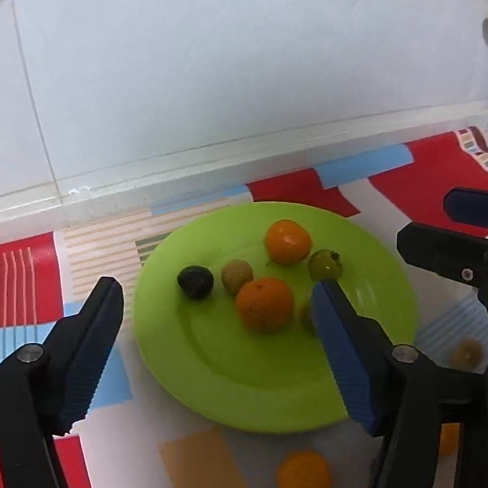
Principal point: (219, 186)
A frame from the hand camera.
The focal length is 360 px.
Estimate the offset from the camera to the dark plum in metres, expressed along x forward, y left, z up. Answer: 0.264, 0.018, -0.067
